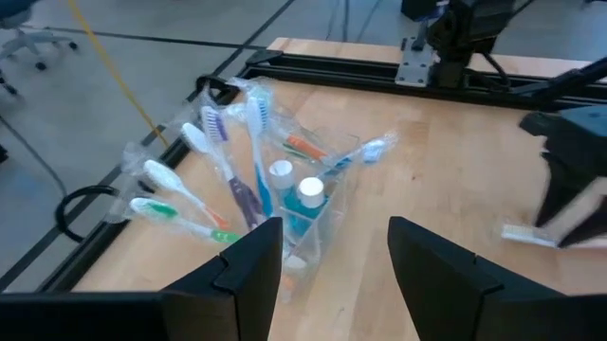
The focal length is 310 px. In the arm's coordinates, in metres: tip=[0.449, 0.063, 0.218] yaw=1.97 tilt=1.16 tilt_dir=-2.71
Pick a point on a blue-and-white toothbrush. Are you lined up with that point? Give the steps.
Blue-and-white toothbrush: at (258, 110)
Where the gripper would land if it went straight down: below the image
Error right in the image: about -0.050 m
Error up in the image: about 0.139 m
Image right, in the arm's axes = (cos(yaw), sin(yaw)) = (cos(1.97), sin(1.97)) = (-0.389, 0.921)
Image up, in the arm's axes = (-sin(yaw), cos(yaw)) = (-0.921, -0.389)
Move = error right * image right + error up * image up = -0.050 * (-0.389, 0.921) + 0.139 * (-0.921, -0.389) = (-0.109, -0.100) m
New position = tip + move = (0.449, 0.063) + (-0.109, -0.100) = (0.340, -0.037) m
Length of the move = sqrt((-0.109)^2 + (-0.100)^2) = 0.148 m
Lined up (within 0.02 m)? 0.148 >= 0.02, so no
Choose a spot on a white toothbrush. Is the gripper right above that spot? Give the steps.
White toothbrush: at (163, 176)
Where the gripper would land if it went straight down: below the image
Error right in the image: about -0.124 m
Error up in the image: about 0.102 m
Image right, in the arm's axes = (cos(yaw), sin(yaw)) = (cos(1.97), sin(1.97)) = (-0.389, 0.921)
Image up, in the arm's axes = (-sin(yaw), cos(yaw)) = (-0.921, -0.389)
Move = error right * image right + error up * image up = -0.124 * (-0.389, 0.921) + 0.102 * (-0.921, -0.389) = (-0.046, -0.154) m
New position = tip + move = (0.449, 0.063) + (-0.046, -0.154) = (0.403, -0.091) m
Length of the move = sqrt((-0.046)^2 + (-0.154)^2) = 0.161 m
Lined up (within 0.02 m)? 0.161 >= 0.02, so no
